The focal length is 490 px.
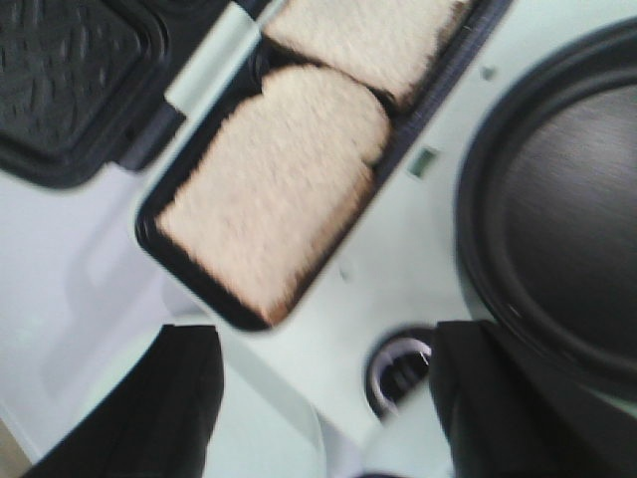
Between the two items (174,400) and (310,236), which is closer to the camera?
(174,400)

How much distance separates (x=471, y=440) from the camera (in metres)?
0.09

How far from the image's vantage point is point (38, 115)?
0.27 m

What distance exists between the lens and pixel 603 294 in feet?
0.67

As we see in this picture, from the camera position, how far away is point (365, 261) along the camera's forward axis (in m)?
0.25

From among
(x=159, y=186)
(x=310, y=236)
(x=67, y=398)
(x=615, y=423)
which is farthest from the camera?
(x=67, y=398)

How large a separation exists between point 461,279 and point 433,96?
0.10m

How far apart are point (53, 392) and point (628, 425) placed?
40.9cm

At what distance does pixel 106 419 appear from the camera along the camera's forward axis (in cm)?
8.1

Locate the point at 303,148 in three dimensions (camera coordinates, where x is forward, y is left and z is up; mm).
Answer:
(275, 7, 44)

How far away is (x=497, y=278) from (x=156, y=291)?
257 millimetres

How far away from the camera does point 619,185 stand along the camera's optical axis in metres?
0.22

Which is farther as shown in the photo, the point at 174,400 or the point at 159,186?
the point at 159,186

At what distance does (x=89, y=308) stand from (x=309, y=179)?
236 millimetres

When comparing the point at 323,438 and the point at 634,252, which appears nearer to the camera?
the point at 634,252

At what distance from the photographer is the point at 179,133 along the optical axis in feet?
1.07

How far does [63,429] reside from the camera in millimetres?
369

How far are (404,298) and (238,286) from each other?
8.8 centimetres

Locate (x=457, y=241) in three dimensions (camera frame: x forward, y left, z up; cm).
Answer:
(22.5, -6.5, -0.6)

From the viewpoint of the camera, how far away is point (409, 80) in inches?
10.20

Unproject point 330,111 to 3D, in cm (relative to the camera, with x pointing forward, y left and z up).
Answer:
(27.4, -0.9, 6.5)

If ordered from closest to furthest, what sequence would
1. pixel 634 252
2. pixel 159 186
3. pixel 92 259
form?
pixel 634 252, pixel 159 186, pixel 92 259

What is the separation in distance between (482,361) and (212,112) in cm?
26.8
